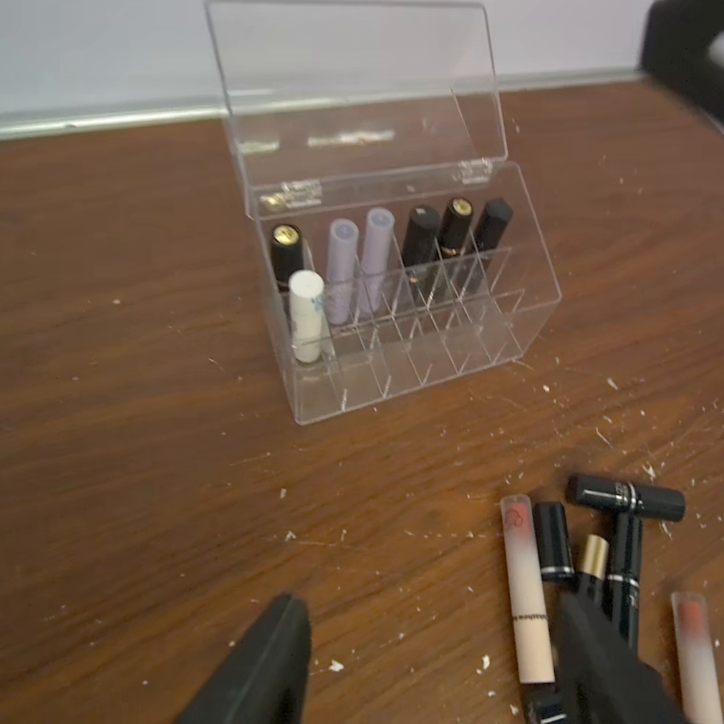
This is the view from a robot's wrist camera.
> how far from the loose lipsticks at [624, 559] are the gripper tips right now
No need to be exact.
0.25 m, roughly.
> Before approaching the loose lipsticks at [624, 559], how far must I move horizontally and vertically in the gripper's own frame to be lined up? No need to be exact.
Move the gripper 0.12 m right and 0.16 m down.
